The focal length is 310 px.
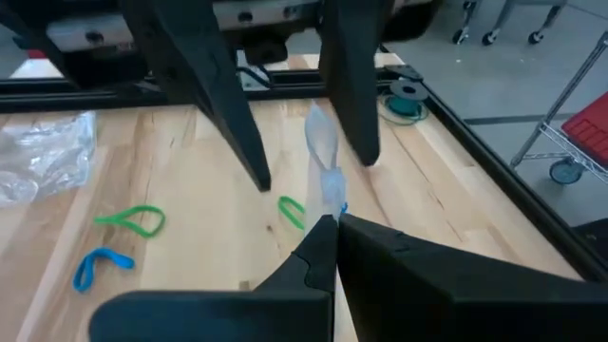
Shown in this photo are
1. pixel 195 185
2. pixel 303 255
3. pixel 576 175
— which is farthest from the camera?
pixel 576 175

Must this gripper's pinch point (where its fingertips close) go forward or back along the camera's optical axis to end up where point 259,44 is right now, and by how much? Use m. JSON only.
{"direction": "forward", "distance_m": 0.045}

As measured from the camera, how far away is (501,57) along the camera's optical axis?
2.69 m

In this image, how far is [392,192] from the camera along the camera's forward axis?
39.9 centimetres

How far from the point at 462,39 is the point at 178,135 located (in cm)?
316.2

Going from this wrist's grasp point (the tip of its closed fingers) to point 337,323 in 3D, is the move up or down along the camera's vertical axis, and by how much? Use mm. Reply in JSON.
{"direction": "down", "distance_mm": 116}

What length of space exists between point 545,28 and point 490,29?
61.7 centimetres

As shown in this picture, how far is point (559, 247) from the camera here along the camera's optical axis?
0.35 metres

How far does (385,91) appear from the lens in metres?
0.58

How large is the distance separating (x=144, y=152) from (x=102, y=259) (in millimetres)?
163

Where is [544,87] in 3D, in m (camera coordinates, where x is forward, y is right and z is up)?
(2.309, 1.813, 0.644)

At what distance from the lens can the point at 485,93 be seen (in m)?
2.16

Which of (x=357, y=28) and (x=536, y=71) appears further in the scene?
(x=536, y=71)

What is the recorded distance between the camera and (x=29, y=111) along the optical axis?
458 mm

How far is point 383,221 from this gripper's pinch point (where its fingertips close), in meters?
0.27

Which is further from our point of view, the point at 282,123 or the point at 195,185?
the point at 282,123

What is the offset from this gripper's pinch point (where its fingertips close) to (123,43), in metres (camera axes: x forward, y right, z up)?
(0.020, -0.087, 0.073)

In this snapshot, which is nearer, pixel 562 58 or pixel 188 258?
pixel 188 258

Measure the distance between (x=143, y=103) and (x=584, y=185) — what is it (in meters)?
1.93

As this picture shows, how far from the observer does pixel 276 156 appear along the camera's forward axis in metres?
0.43

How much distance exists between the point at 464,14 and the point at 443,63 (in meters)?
0.95

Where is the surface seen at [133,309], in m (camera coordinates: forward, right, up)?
(0.036, -0.020, -0.016)

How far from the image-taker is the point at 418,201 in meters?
0.39

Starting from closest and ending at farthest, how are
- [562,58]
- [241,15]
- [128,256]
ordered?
[241,15], [128,256], [562,58]

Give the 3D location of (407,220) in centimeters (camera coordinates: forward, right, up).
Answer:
(36.6, 12.1, -5.7)

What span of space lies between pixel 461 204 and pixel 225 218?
0.960 ft

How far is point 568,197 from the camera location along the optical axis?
1.44 metres
